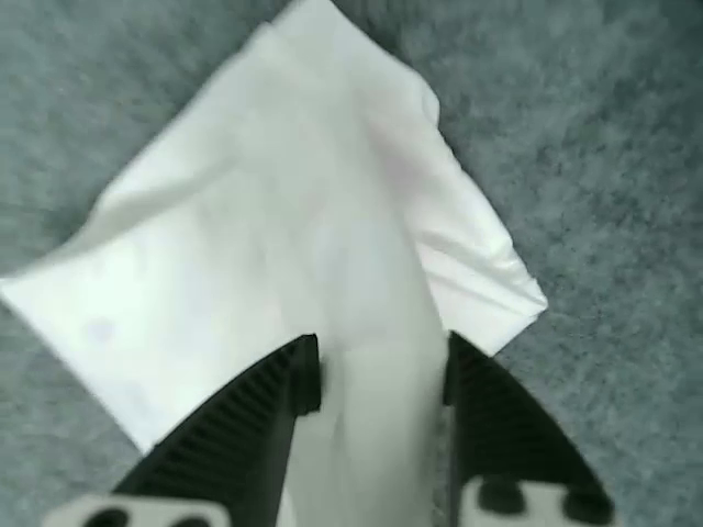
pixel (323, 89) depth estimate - 0.183 meters
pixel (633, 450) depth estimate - 0.195 meters
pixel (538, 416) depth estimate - 0.095 meters
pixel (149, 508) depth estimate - 0.071 meters
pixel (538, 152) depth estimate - 0.183 meters
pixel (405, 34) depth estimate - 0.181 meters
